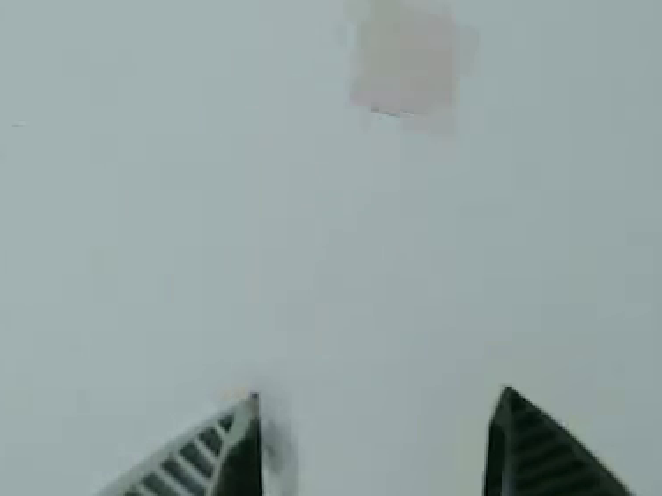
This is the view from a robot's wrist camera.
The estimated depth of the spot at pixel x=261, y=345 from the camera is 14.4 inches.
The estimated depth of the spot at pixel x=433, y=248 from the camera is 15.1 inches.
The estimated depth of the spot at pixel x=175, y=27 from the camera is 12.8 inches.
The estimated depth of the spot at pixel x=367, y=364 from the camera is 15.1 inches.
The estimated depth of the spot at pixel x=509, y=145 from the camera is 15.0 inches.
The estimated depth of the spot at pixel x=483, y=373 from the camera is 15.9 inches.
